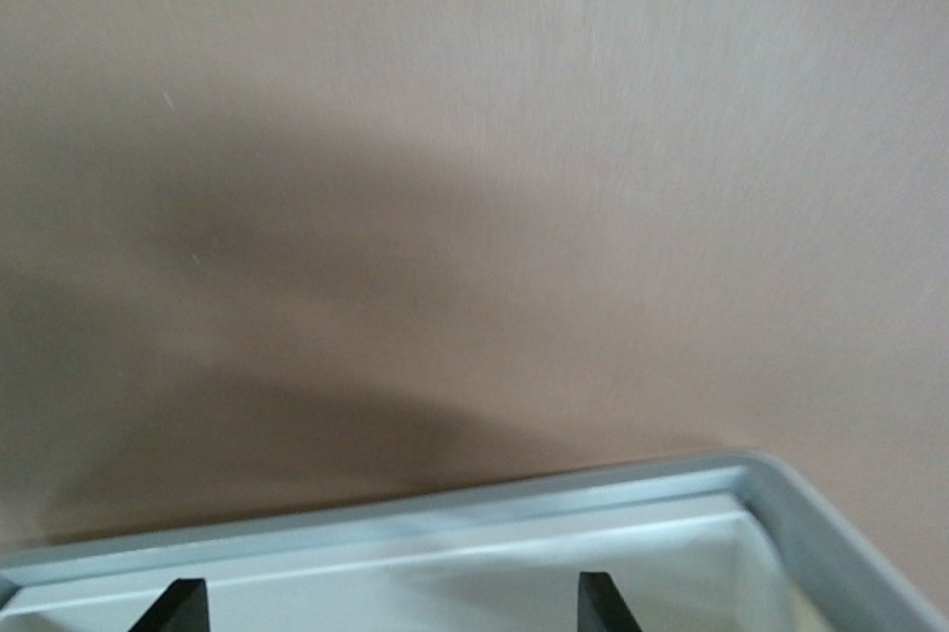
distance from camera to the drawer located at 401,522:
21 cm.
